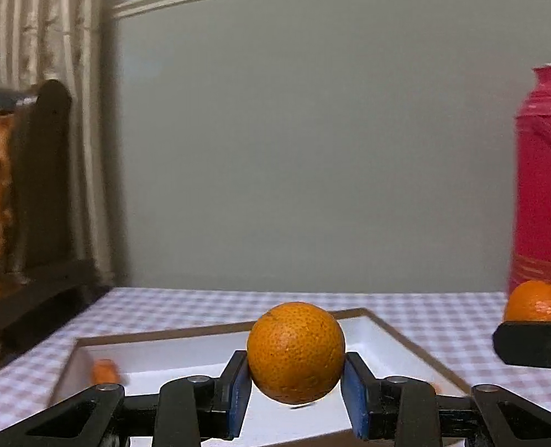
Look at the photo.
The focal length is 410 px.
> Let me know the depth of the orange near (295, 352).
12.9 centimeters.
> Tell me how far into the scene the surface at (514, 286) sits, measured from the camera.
55.6 centimeters.
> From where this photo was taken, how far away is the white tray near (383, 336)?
42.0 centimeters.
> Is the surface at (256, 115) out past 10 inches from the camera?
Yes.
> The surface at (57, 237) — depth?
68.1 centimeters.
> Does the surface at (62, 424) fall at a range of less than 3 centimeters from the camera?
No.
